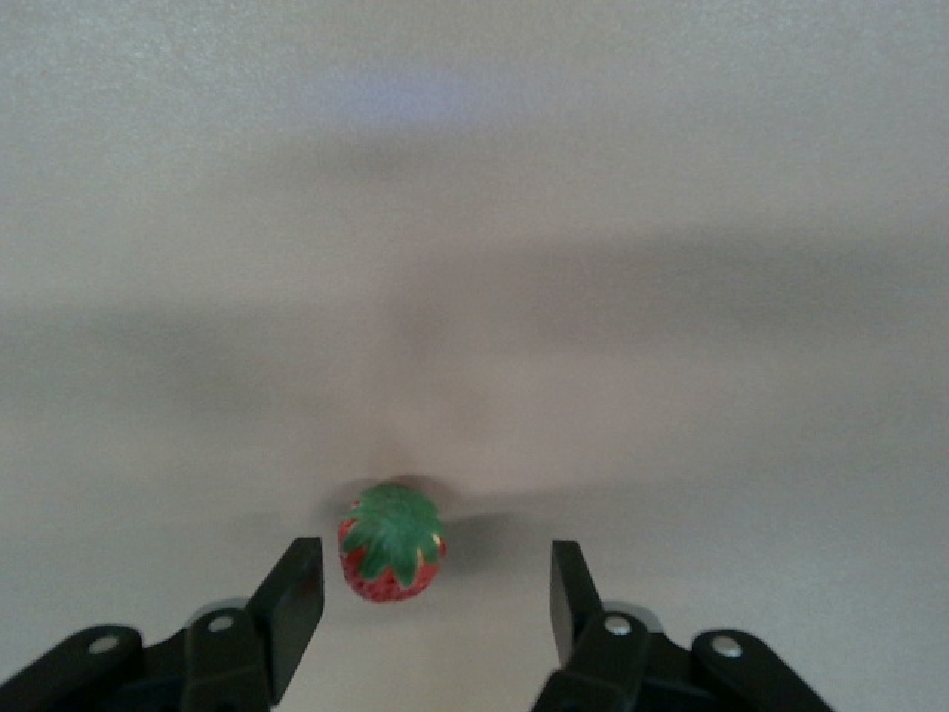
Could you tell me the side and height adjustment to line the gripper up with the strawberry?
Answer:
13mm to the left, 13mm up
